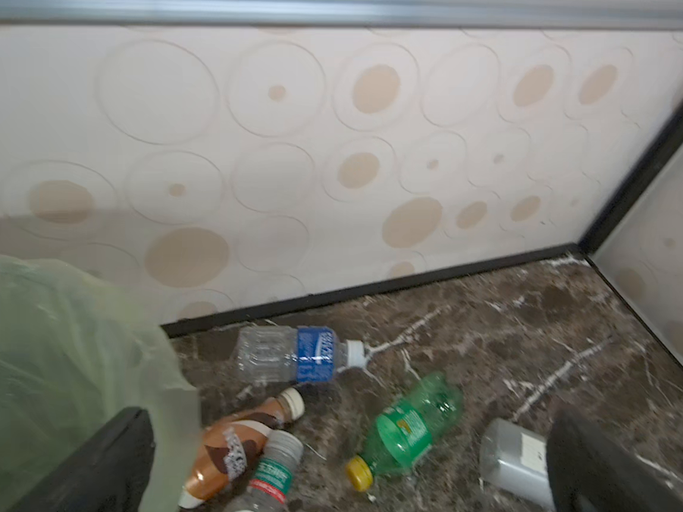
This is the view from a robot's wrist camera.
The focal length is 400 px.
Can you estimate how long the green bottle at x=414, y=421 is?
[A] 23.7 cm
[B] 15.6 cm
[B] 15.6 cm
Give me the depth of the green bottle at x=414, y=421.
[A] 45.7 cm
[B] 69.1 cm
[A] 45.7 cm
